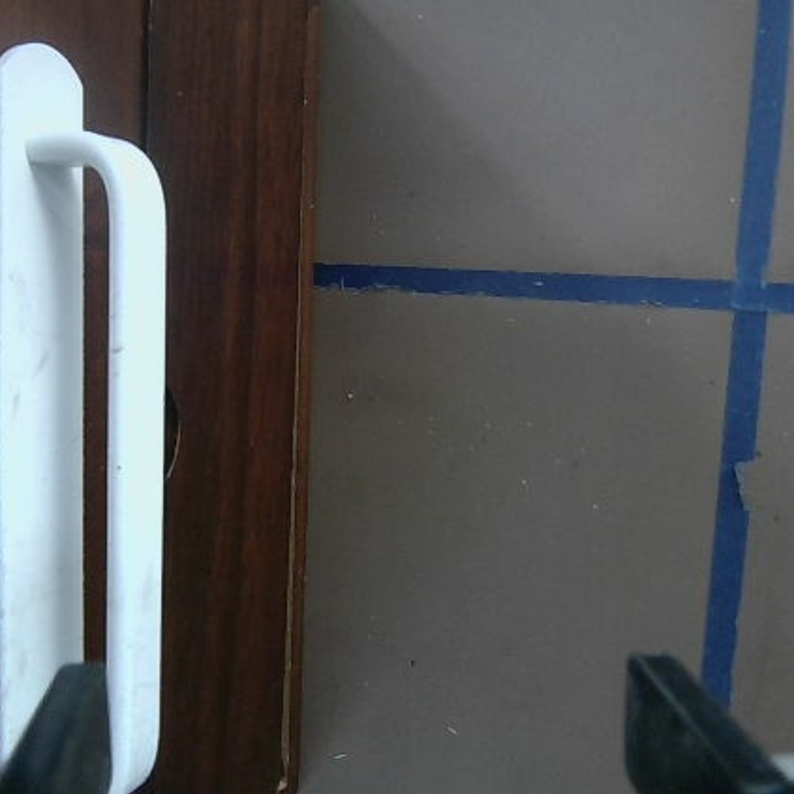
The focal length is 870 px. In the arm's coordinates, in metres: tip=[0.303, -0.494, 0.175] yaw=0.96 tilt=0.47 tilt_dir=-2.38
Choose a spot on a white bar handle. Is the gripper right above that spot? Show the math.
White bar handle: pixel (40, 145)
Where the gripper would land: (549, 511)
Offset right in the image ≈ -0.078 m
Offset up in the image ≈ 0.109 m
Image right, in the arm's axes = (cos(yaw), sin(yaw)) = (cos(0.96), sin(0.96)) = (0.574, 0.819)
Image up, in the arm's axes = (-sin(yaw), cos(yaw)) = (-0.819, 0.574)
Move = offset right × image right + offset up × image up = -0.078 × (0.574, 0.819) + 0.109 × (-0.819, 0.574) = (-0.134, -0.001) m
New position = tip + move = (0.303, -0.494) + (-0.134, -0.001) = (0.169, -0.495) m
Length of the move = √((-0.134)² + (-0.001)²) = 0.134 m
Lined up (within 0.02 m)? 0.134 ≥ 0.02, so no
